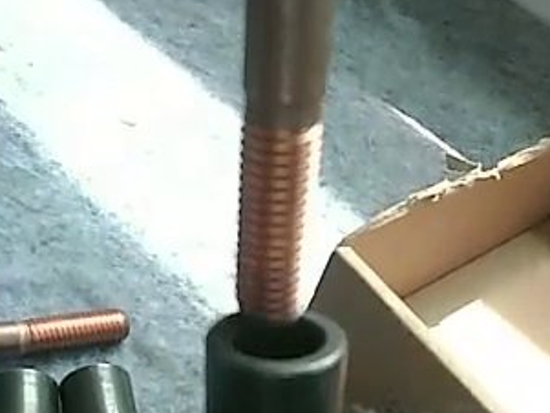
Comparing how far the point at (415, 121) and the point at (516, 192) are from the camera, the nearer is the point at (516, 192).
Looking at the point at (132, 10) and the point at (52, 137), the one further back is the point at (132, 10).
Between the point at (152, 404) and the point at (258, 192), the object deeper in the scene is the point at (152, 404).
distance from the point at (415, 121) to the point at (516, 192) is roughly 8.4 cm
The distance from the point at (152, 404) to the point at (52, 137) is 11.0 cm.
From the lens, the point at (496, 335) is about 27.3 cm away.
